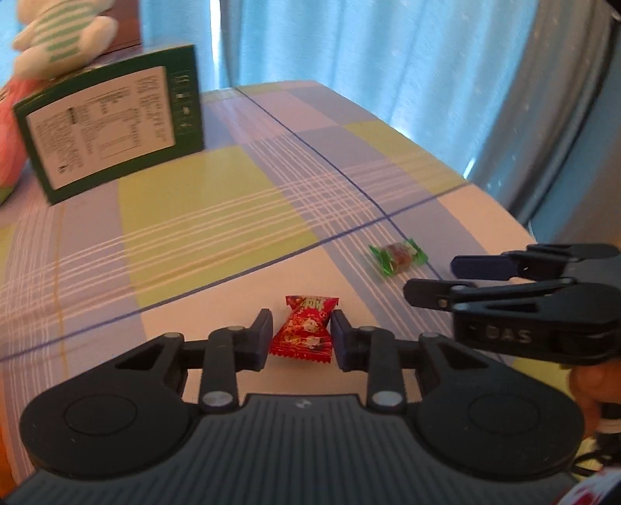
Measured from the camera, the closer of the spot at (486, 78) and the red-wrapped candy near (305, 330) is the red-wrapped candy near (305, 330).
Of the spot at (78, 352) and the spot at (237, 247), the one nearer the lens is the spot at (78, 352).
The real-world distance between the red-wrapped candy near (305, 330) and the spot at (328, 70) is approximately 618 mm.
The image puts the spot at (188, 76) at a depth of 244 mm.
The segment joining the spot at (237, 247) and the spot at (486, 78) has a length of 807 mm.
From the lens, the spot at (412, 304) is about 180 mm away.
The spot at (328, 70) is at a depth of 573 mm.
